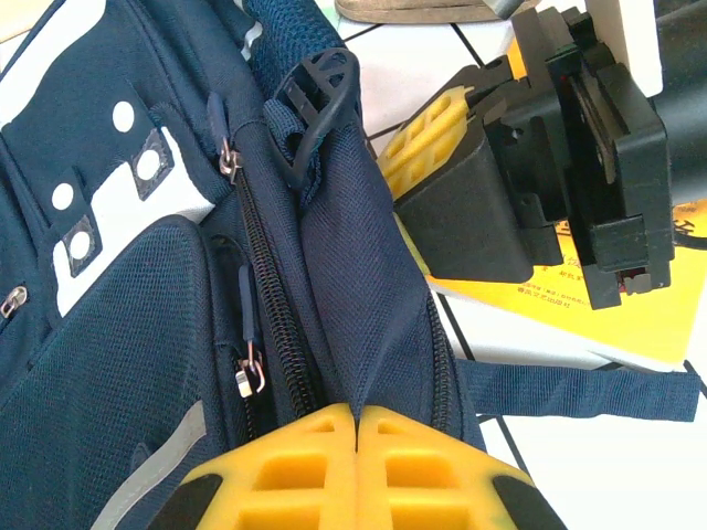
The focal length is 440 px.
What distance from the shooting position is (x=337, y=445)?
7.3cm

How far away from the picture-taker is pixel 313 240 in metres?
0.110

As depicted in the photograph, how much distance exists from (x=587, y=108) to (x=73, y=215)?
225mm

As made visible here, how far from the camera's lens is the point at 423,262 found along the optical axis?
0.528 ft

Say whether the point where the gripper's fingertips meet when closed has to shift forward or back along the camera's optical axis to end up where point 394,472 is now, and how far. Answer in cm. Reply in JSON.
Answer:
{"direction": "back", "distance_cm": 2.2}

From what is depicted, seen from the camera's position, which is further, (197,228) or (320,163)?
(197,228)

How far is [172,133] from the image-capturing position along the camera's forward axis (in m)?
0.184

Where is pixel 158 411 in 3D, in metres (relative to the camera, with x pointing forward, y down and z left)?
(0.142, 0.047, 0.063)

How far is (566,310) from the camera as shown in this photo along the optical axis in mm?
231

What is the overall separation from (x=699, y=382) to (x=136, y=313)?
0.264 meters

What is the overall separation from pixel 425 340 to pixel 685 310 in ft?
0.607

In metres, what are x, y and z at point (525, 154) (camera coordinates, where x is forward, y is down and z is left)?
(0.130, -0.034, -0.052)

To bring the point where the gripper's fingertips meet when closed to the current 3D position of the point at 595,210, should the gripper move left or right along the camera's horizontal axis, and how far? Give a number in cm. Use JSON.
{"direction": "right", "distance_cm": 6.4}

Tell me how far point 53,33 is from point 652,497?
397 millimetres

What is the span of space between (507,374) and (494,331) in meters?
0.029

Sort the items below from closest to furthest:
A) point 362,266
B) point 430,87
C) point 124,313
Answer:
1. point 362,266
2. point 124,313
3. point 430,87

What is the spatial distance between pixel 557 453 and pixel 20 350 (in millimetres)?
286

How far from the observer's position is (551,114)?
0.120 metres

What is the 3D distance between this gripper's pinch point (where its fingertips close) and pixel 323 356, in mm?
17

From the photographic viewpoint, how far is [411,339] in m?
0.100

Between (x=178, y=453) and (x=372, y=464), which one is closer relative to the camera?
(x=372, y=464)

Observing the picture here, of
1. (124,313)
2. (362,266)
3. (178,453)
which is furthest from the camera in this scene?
(124,313)

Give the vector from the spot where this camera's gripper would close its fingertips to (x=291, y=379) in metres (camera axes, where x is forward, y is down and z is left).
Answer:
(0.003, -0.009, 0.015)

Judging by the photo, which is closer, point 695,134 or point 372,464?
point 372,464

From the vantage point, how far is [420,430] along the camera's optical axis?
3.08 inches

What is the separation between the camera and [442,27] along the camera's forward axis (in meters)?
0.341

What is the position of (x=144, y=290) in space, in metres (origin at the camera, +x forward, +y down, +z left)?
(0.153, 0.008, 0.073)
